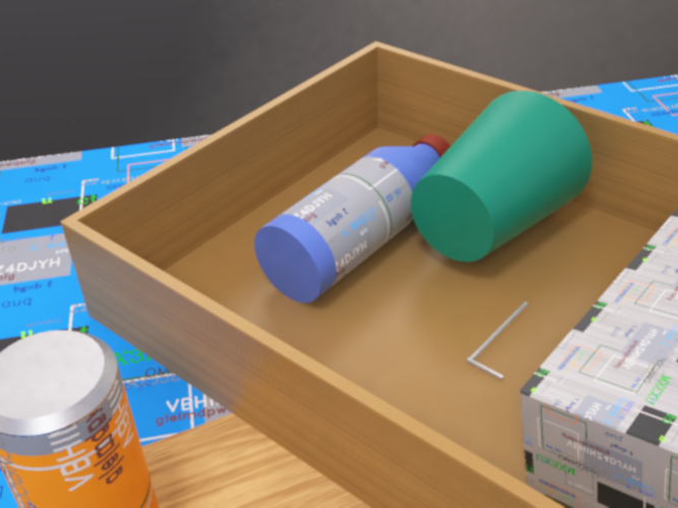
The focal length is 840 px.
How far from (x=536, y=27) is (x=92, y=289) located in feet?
7.32

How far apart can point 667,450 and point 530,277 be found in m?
0.21

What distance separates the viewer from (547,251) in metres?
0.56

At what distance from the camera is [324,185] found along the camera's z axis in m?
0.54

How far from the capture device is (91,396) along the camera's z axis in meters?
0.30

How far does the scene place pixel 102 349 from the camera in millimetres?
321

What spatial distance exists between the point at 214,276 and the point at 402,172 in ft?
0.47

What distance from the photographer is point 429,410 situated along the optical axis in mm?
460

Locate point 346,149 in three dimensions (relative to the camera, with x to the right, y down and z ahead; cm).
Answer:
(0.6, -8.4, 67.5)

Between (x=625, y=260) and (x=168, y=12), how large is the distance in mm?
2395

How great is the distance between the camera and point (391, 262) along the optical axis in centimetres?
56.1

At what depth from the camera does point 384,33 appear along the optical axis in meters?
2.50

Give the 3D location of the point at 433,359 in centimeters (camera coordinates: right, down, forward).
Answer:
(5.5, 6.2, 49.0)

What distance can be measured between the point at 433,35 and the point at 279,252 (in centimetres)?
209.1

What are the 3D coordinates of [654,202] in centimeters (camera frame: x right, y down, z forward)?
(21.2, -3.5, 56.6)

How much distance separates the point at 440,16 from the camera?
2.59 metres

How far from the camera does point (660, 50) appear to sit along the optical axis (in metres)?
2.35

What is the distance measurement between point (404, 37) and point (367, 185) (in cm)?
203.6
